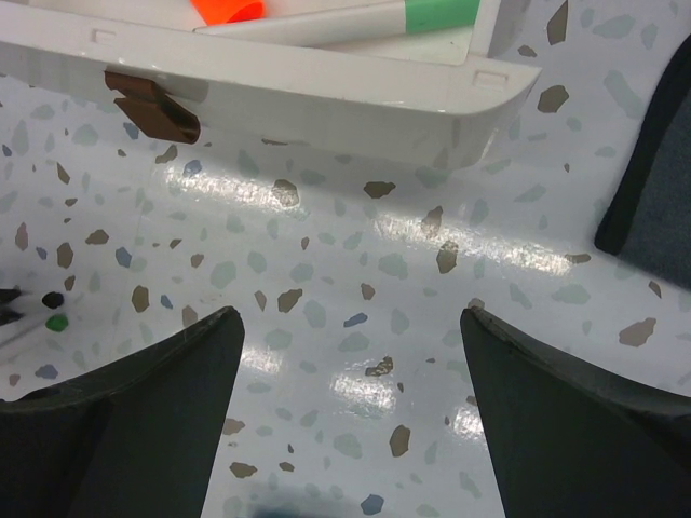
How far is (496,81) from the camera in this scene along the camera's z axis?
0.377 feet

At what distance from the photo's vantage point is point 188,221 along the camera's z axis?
0.295m

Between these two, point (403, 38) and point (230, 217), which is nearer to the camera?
point (403, 38)

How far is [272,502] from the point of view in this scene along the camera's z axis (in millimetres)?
282

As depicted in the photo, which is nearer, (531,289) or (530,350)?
(530,350)

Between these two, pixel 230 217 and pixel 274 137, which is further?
pixel 230 217

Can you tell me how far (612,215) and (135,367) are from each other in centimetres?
24.6

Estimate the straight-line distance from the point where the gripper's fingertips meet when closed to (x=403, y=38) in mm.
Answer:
123

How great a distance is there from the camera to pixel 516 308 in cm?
25.5

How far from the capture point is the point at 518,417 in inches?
3.98

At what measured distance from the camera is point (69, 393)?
74mm

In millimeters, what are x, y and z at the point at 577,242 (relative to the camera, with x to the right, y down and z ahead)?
(132, -14, 249)

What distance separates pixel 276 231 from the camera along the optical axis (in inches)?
11.14

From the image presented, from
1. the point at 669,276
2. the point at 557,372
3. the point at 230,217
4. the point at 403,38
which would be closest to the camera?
the point at 557,372

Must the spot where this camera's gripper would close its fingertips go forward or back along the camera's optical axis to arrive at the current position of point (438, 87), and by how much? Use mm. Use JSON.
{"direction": "back", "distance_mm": 32}

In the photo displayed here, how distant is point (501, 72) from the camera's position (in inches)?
4.51

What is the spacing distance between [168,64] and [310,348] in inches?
7.46

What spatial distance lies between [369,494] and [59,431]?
250mm

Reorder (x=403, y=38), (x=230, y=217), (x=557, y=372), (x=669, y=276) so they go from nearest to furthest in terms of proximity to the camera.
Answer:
1. (x=557, y=372)
2. (x=403, y=38)
3. (x=669, y=276)
4. (x=230, y=217)

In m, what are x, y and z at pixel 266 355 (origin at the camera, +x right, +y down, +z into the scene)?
(-0.059, 0.060, 0.284)

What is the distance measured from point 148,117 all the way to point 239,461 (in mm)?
227

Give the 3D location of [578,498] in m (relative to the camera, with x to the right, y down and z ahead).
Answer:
(0.040, 0.042, 0.075)

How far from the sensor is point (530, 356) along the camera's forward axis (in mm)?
97

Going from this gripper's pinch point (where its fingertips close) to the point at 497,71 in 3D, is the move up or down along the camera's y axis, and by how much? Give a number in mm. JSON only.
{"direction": "up", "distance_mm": 71}

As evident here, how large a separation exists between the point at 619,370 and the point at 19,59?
1.079 ft

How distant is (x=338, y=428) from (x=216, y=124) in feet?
0.643

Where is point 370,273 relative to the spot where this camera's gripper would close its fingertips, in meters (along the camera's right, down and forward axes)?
(0.012, -0.013, 0.122)
